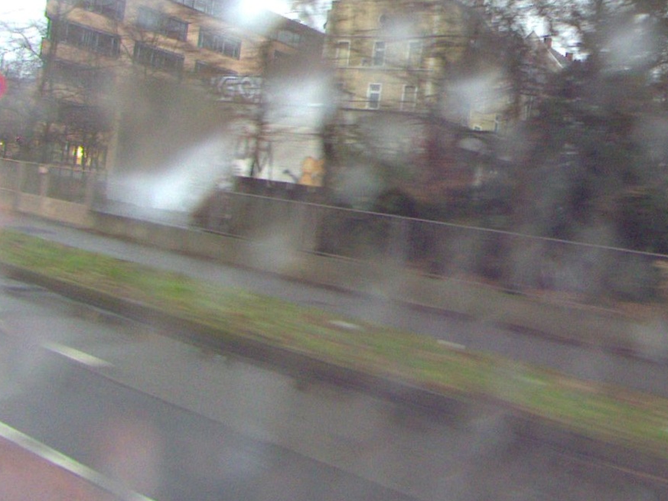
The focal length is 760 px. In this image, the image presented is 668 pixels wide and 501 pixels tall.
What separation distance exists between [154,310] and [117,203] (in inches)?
380

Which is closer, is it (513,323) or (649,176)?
(513,323)

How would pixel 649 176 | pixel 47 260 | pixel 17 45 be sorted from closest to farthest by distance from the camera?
pixel 47 260 → pixel 17 45 → pixel 649 176

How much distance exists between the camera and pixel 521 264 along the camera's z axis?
12.0 meters

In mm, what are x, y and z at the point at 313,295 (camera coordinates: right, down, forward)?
(-266, 656, 11753)

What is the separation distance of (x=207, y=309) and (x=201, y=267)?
4762 millimetres

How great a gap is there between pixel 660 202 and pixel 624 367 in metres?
9.52

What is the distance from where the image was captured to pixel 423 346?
8276 mm

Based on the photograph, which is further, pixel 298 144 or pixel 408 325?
pixel 298 144

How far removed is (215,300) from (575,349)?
4612 millimetres

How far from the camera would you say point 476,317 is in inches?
423

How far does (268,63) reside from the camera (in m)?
16.4

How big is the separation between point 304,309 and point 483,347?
253cm

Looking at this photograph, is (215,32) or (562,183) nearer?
(215,32)

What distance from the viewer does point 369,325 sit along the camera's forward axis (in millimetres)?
9368

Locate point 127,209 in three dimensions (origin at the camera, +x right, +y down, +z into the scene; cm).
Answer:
(-442, -88, 1792)

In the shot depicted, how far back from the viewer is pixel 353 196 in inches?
794

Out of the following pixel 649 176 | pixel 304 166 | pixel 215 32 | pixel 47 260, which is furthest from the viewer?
pixel 304 166

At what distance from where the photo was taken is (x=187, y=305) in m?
9.54

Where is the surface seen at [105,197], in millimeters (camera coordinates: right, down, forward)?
(-5047, -1184, 18614)

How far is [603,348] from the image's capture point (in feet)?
30.1

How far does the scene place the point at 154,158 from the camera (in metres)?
42.2

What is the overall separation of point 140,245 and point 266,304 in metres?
7.33
